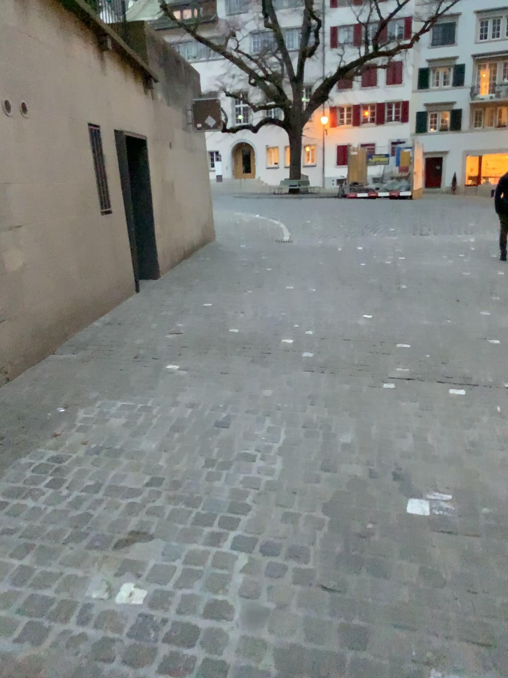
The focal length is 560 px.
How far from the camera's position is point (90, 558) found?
2014 mm

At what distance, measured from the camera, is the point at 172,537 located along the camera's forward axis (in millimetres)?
2137

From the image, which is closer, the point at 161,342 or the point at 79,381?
the point at 79,381

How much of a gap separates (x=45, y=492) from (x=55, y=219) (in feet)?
9.41

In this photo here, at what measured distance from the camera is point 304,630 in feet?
5.60

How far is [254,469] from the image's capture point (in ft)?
8.72

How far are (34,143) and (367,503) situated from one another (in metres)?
3.71

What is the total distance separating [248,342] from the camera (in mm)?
4695

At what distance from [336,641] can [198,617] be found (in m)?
0.43

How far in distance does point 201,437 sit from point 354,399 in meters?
1.04

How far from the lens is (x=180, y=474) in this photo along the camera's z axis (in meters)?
2.61

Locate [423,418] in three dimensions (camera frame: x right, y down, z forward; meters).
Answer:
(0.98, 0.50, 3.21)

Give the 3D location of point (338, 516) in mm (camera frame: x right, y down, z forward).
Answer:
(351, 756, 2285)

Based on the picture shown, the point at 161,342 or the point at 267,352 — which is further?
the point at 161,342

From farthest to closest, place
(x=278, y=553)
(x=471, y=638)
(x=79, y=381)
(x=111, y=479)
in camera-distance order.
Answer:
(x=79, y=381)
(x=111, y=479)
(x=278, y=553)
(x=471, y=638)

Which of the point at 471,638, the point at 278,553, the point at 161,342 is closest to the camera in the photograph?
the point at 471,638

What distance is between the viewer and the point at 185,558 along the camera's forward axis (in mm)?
2020

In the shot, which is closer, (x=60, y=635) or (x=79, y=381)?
(x=60, y=635)

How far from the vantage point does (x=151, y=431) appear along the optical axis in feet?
10.0

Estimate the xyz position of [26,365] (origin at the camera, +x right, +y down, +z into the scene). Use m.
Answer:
(-1.65, 0.25, 4.08)

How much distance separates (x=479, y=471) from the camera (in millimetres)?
2641

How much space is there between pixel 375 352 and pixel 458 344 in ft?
2.47

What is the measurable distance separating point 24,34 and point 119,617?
436cm
